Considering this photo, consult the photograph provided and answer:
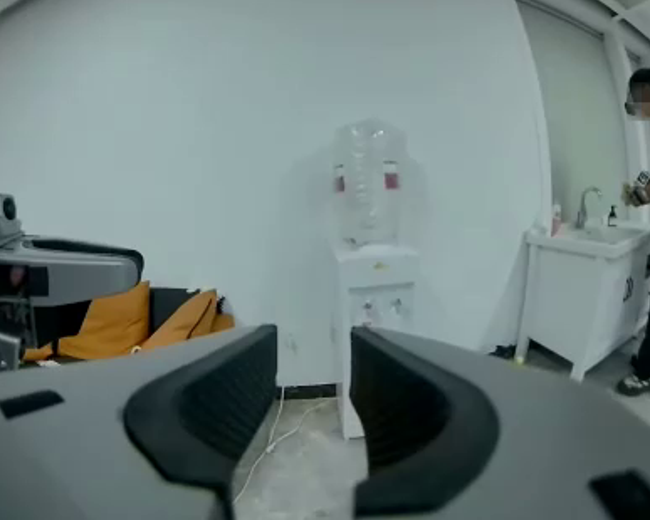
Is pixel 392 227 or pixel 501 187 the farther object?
pixel 501 187

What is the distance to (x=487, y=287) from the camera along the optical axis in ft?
4.224

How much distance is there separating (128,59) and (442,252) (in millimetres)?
1894

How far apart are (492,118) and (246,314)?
5.269ft

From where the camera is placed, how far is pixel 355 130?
32.37 inches

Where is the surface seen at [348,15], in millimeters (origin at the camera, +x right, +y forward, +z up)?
(137, 884, 1172)

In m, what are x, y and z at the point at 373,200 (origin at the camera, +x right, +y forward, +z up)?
(0.174, 0.869, 0.206)

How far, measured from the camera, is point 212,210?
1054mm

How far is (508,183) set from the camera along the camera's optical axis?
1165 mm

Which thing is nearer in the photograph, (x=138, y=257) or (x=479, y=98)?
(x=138, y=257)

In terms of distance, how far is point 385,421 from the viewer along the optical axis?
9.3 cm

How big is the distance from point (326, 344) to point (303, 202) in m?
0.699

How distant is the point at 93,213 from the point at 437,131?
177.7cm

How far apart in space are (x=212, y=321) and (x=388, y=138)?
98.4 cm

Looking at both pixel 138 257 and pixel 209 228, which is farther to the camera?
pixel 209 228

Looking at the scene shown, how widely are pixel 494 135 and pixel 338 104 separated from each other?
849 millimetres

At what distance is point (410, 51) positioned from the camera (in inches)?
37.67

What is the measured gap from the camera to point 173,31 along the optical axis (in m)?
0.812

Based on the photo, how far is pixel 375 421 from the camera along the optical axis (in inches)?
3.93

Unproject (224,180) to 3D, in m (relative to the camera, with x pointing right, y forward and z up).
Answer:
(-0.446, 1.028, 0.342)

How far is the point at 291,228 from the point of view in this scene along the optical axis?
1107mm
